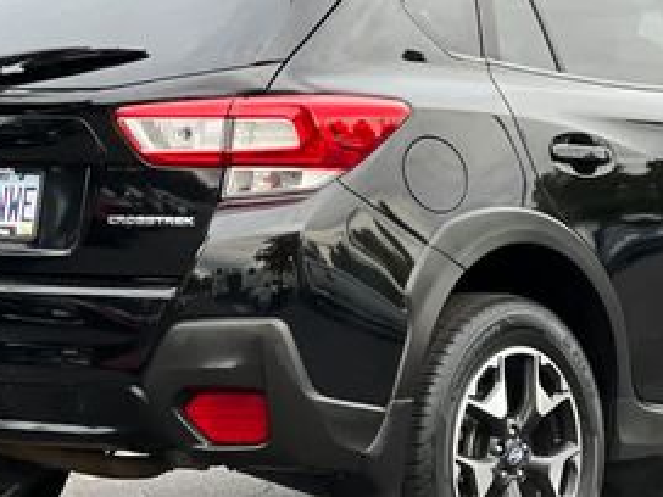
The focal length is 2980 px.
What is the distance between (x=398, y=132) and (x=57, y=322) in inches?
34.4

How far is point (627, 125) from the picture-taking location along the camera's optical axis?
24.1 feet

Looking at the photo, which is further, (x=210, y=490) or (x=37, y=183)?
(x=210, y=490)

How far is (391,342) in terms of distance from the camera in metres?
6.66

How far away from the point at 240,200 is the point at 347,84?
0.38 m

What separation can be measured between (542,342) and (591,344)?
0.32 metres

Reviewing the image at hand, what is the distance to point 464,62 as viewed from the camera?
7.06 meters

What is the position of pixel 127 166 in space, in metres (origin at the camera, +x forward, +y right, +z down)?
(6.62, -0.45, -0.18)

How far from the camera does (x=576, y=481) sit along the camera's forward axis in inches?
281

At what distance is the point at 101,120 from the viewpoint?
666 centimetres

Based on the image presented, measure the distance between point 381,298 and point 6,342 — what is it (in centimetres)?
84

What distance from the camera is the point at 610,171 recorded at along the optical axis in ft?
23.8

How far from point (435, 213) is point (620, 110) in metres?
0.80

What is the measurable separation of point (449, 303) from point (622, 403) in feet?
2.15

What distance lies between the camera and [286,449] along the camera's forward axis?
654 centimetres

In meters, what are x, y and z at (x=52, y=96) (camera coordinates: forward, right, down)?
(6.77, -0.63, -0.34)

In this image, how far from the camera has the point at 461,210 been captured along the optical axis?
6.81m

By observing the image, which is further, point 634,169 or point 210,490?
point 210,490

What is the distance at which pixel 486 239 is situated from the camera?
684 cm

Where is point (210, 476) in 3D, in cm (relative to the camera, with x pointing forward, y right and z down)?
(921, -37, 70)

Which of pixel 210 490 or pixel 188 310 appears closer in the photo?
pixel 188 310
